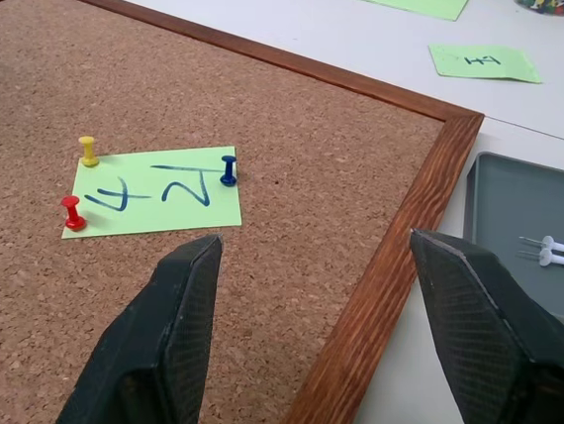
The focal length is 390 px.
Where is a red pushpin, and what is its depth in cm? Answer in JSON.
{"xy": [76, 223], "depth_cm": 16.0}
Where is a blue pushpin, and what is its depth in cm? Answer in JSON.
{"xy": [228, 179], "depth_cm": 18.1}
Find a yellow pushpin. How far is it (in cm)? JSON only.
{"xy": [89, 159], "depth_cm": 18.6}
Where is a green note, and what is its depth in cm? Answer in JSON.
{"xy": [152, 191], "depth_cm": 17.8}
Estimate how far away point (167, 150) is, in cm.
19.8
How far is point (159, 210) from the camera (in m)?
0.171
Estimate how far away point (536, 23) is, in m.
0.361
